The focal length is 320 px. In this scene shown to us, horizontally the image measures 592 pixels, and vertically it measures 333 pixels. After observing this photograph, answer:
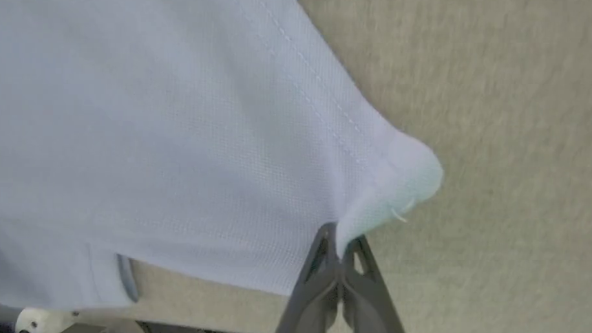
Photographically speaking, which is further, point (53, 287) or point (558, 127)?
point (53, 287)

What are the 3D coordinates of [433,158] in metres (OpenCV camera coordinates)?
(0.048, -0.003, 0.107)

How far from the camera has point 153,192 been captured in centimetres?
12.7

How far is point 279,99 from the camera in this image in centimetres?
11.3

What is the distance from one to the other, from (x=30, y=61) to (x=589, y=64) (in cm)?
20.1

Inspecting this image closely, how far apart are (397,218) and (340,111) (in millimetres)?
47

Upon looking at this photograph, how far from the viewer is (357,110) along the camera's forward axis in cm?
10.9

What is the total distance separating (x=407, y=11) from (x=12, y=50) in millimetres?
141

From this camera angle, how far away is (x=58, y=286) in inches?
5.97

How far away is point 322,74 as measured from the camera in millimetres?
109

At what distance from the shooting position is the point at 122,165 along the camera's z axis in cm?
12.8

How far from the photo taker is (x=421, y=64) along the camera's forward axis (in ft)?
0.35

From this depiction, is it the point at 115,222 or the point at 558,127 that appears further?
the point at 115,222

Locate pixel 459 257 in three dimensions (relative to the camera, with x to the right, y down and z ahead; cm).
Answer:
(6.6, 3.7, 11.9)

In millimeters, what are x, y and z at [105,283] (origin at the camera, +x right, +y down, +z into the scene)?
(-82, 51, 145)

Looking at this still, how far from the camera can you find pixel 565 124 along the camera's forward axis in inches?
4.11

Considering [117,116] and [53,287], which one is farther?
[53,287]

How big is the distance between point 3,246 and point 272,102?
0.451 ft

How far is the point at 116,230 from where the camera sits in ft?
0.43

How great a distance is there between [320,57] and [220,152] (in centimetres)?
4.8

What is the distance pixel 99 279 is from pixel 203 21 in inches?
4.54
